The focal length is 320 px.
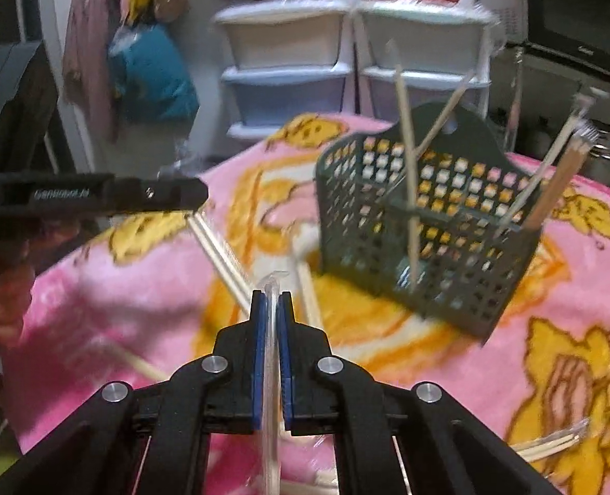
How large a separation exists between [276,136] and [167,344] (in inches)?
19.51

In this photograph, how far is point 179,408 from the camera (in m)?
0.06

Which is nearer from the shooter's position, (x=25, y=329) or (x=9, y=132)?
(x=9, y=132)

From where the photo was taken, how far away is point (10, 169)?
115 mm

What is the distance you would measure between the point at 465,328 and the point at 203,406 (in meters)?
0.24

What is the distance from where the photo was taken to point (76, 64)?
0.85m

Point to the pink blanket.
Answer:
[585, 297]

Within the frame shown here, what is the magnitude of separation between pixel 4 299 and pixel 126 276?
20.0cm

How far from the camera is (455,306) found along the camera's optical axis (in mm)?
237

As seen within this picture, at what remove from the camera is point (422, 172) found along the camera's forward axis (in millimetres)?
265

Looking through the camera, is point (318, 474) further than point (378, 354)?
No

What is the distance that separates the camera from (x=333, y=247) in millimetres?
285

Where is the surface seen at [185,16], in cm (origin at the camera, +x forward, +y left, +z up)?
(85.5, 40.6, 82.1)

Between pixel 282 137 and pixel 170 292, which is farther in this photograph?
pixel 282 137

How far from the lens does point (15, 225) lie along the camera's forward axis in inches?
4.78

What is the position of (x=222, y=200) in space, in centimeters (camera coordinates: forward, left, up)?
(43.4, 11.5, 6.6)

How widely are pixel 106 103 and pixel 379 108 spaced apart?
1001 mm

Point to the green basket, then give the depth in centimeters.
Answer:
(424, 219), 21.3 centimeters

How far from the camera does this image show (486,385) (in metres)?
0.20
